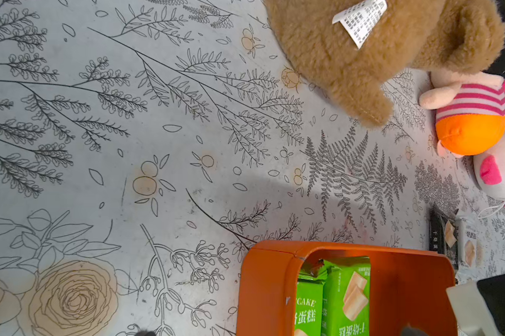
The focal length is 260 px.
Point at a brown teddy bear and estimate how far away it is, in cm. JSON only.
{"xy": [407, 40], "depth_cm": 17.2}
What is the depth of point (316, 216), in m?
0.230
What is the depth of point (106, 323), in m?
0.140
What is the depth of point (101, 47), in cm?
15.1
